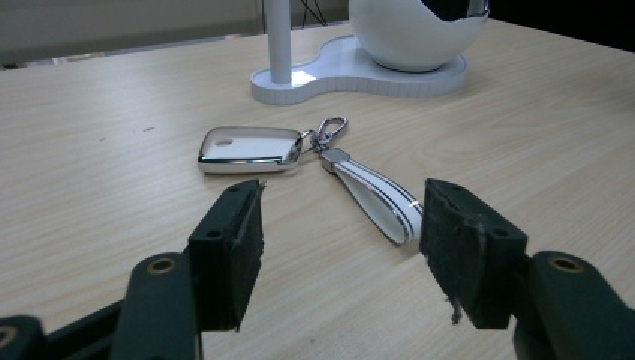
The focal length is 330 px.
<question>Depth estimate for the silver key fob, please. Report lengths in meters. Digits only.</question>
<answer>0.21</answer>
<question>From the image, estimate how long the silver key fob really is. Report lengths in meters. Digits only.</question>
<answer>0.07</answer>
